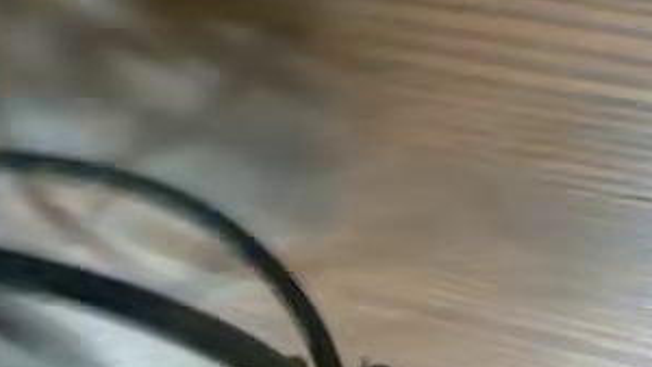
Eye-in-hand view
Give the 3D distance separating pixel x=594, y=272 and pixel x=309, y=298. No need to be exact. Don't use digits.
Five centimetres.
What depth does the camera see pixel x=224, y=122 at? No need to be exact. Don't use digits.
Eleven centimetres.
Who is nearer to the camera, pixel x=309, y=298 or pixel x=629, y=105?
Pixel x=629, y=105.
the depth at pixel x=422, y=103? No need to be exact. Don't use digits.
Nine centimetres.
